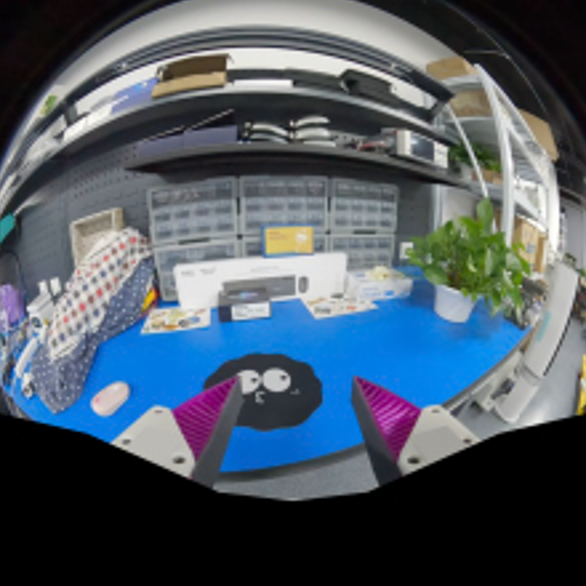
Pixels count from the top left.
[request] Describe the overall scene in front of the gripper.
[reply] A bright blue work surface holds a black cartoon-face mat, a pale mouse, some boxes, patterned cloth and a leafy potted plant. Behind it are clear storage drawers against a dark pegboard, with cluttered shelves above. Two gripper fingers with purple inner surfaces reach in from the bottom.
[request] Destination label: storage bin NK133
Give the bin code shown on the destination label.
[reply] NK133
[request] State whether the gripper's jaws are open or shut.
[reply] Open
[request] Give me the depth of the mouse @ 110,398. Use m.
[reply] 0.292 metres
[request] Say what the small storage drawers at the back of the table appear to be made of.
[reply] Clear plastic
